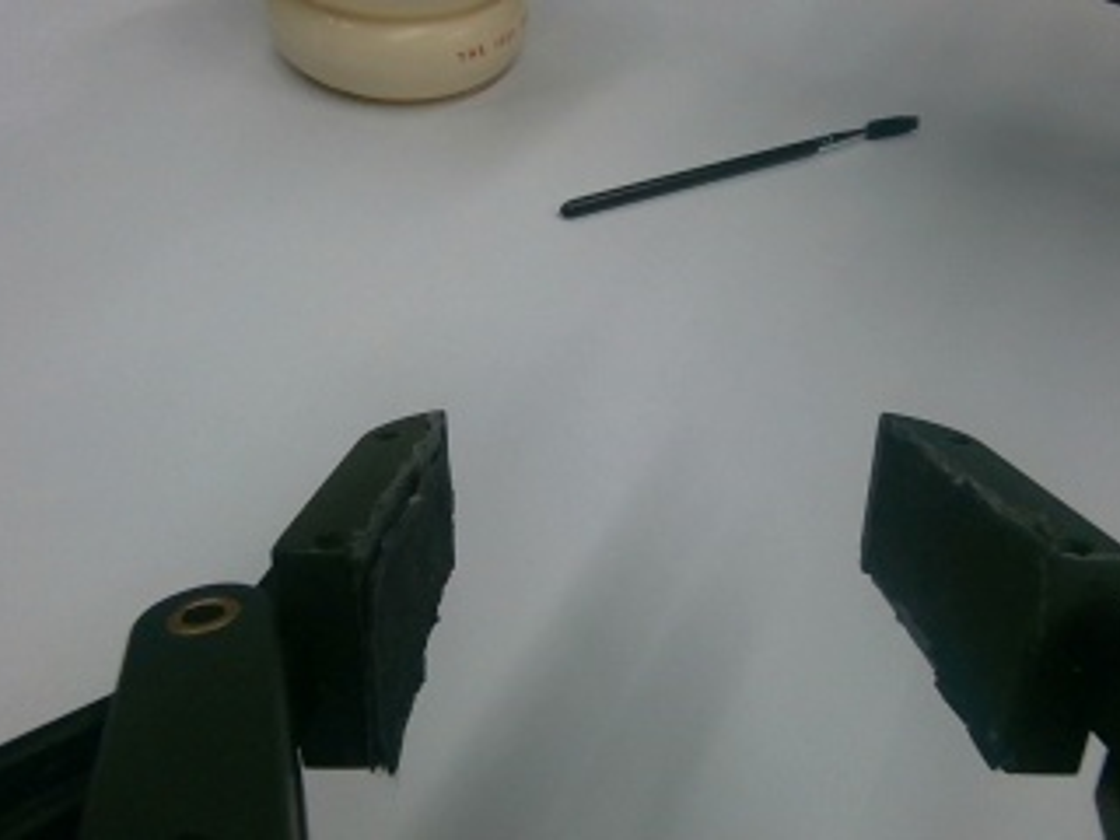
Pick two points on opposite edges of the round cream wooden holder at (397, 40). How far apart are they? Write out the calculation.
Real span ~ 9.1 cm
Edges: (278, 52), (519, 52)
Span in the image = 519 - 278 = 241 px
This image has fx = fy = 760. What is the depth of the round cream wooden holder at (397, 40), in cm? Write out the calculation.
Depth = focal length * real span / span in the image = 760 * 9.1 / 241 = 28.7 cm
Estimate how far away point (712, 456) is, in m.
0.213
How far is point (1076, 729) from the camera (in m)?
0.072
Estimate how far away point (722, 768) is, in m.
0.165
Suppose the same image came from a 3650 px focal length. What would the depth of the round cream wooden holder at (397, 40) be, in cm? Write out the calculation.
Depth = focal length * real span / span in the image = 3650 * 9.1 / 241 = 137.8 cm
